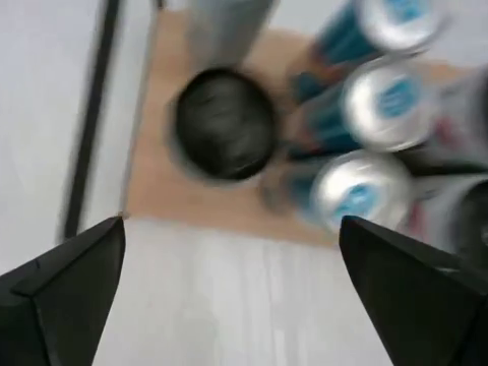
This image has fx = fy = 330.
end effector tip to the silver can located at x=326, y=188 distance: 9.0 cm
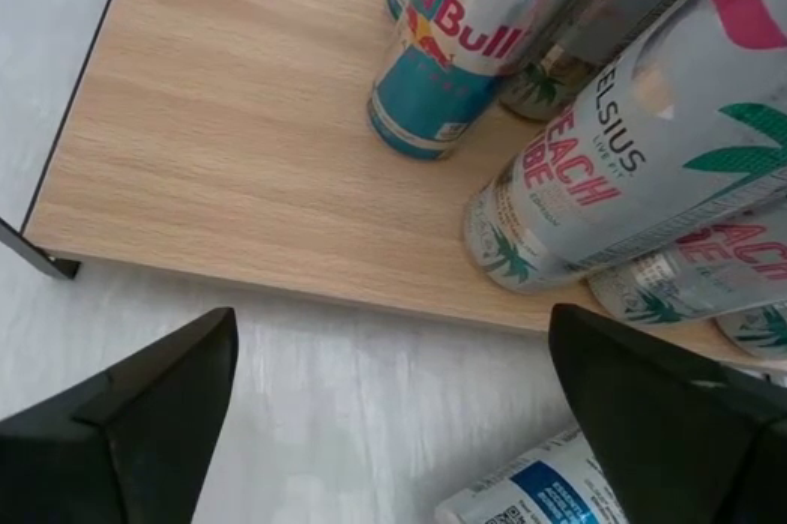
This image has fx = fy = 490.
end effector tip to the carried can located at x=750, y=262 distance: 13.4 cm
